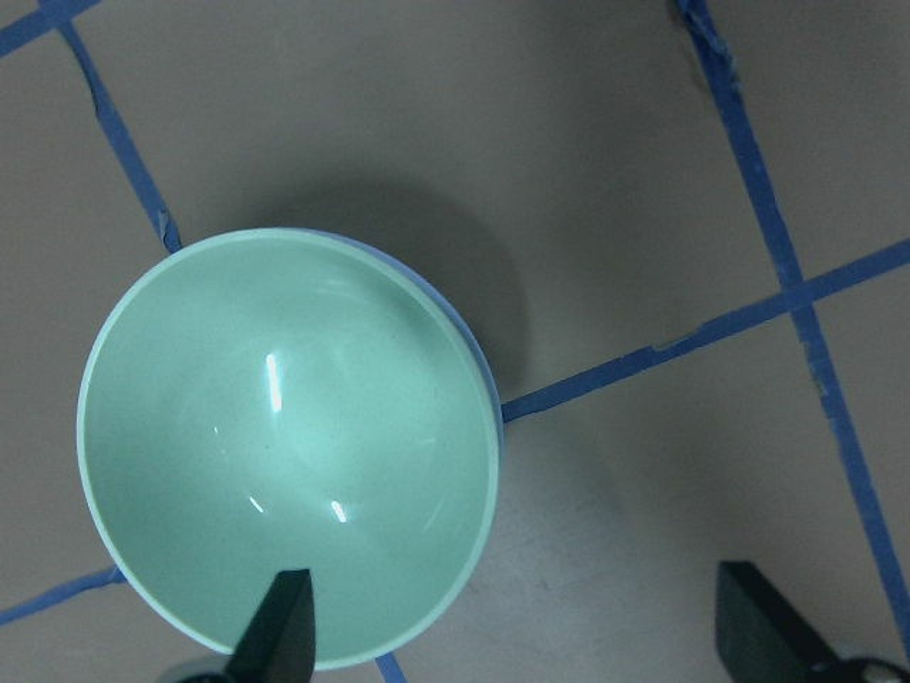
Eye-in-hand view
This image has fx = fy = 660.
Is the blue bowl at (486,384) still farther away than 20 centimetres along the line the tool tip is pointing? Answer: no
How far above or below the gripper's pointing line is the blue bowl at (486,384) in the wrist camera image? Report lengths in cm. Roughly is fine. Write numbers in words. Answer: four centimetres up
